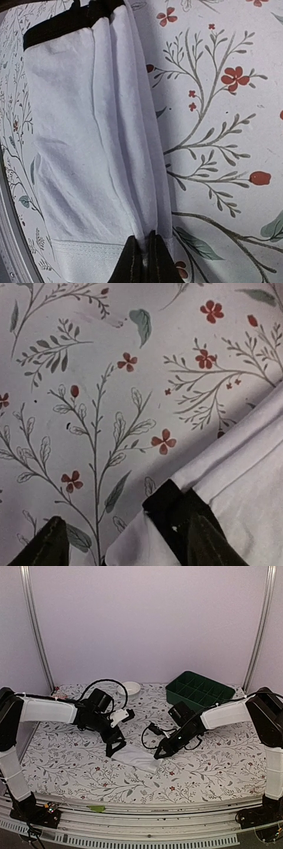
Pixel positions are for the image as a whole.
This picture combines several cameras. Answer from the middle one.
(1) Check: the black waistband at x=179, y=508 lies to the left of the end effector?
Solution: No.
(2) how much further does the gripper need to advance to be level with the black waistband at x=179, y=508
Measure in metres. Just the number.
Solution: 0.022
